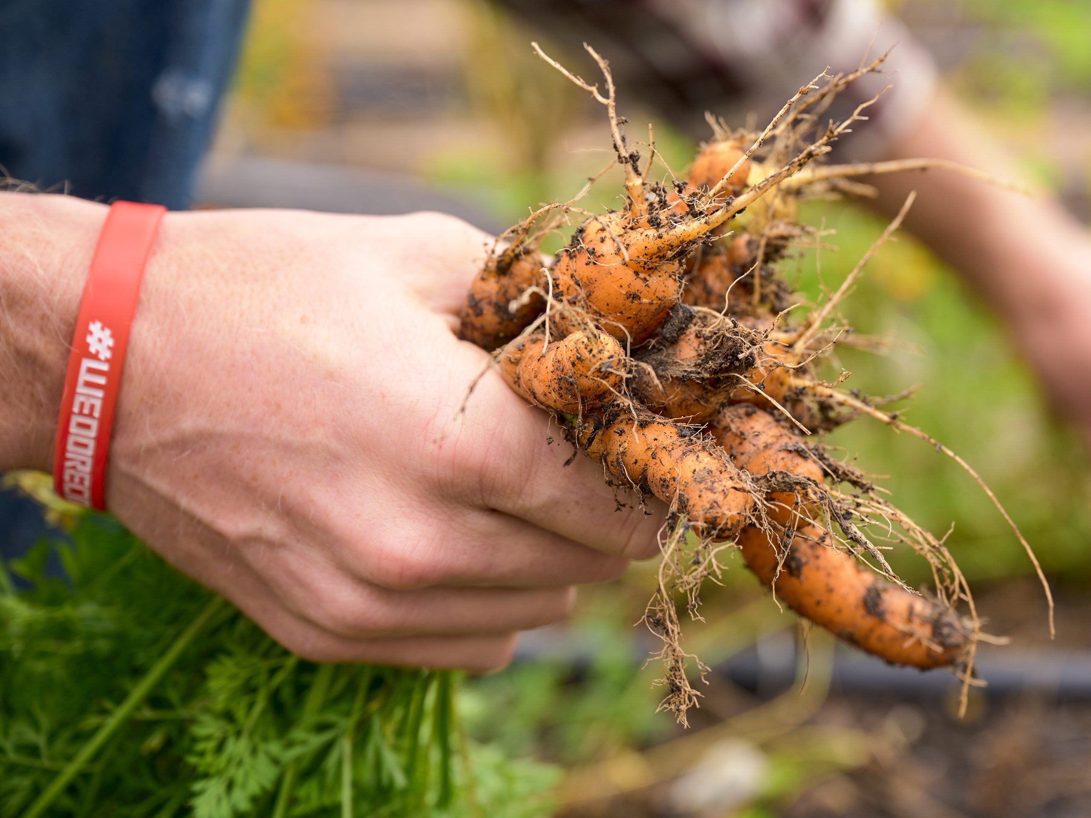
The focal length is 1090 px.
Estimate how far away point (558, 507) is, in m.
0.234
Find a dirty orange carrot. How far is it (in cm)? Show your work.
Location: (855, 600)
Edge pixels: (740, 539), (962, 657)
Size in pixels = sqrt((962 - 740)^2 + (657 - 539)^2) = 251 px
Physical size: about 6.1 cm
Depth = focal length * physical size / size in pixels = 1090 * 6.1 / 251 = 26.5 cm
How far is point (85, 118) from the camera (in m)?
0.349
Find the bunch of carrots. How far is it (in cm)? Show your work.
Location: (721, 382)
Edge pixels: (536, 44), (967, 687)
Size in pixels = sqrt((967 - 536)^2 + (687 - 44)^2) = 774 px
Physical size: about 17.1 cm
Depth = focal length * physical size / size in pixels = 1090 * 17.1 / 774 = 24.1 cm
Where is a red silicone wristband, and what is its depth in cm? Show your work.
Location: (102, 350)
Edge pixels: (71, 501), (132, 202)
Size in pixels = sqrt((132 - 71)^2 + (501 - 202)^2) = 305 px
Physical size: about 6.6 cm
Depth = focal length * physical size / size in pixels = 1090 * 6.6 / 305 = 23.6 cm
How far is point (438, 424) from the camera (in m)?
0.229
